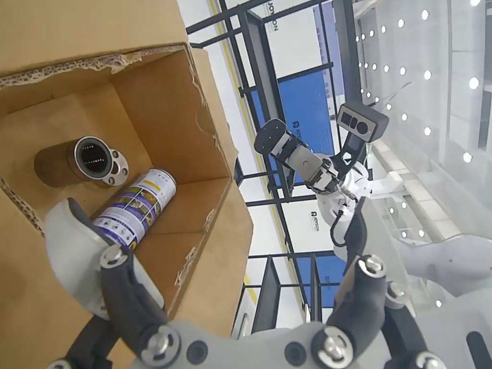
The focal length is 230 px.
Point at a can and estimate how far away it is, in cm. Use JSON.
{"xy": [138, 208], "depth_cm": 32.7}
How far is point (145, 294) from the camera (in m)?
0.07
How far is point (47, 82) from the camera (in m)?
0.17
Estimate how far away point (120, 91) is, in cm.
38.4
